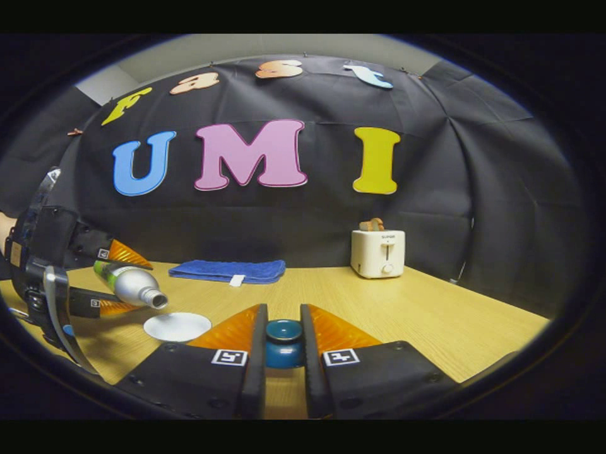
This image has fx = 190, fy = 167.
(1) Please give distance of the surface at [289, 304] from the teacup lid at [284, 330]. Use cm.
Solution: around 24.6 cm
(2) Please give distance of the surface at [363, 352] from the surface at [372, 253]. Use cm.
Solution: around 45.3 cm
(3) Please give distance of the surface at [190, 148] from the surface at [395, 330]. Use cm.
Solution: around 75.2 cm
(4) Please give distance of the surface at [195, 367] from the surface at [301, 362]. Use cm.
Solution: around 6.5 cm
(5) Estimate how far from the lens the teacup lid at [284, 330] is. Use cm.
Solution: around 10.1 cm
